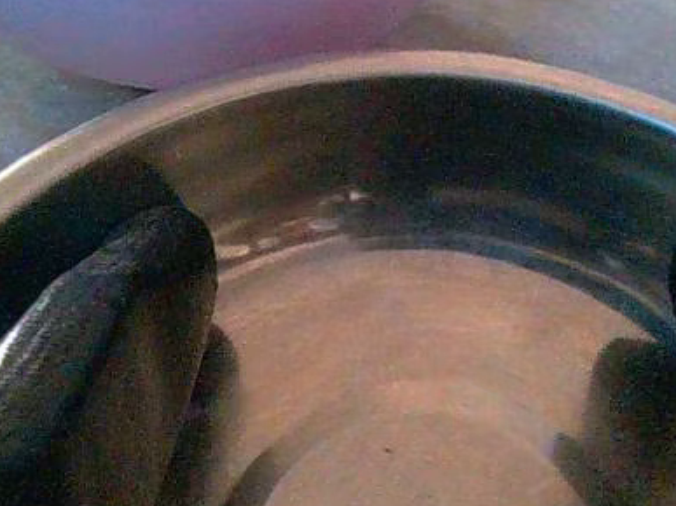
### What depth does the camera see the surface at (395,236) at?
4.7 inches

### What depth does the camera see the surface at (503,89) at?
4.1 inches

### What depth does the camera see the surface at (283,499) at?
3.8 inches

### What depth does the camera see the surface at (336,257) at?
4.7 inches

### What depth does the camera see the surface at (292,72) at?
3.9 inches

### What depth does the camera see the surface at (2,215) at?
3.5 inches

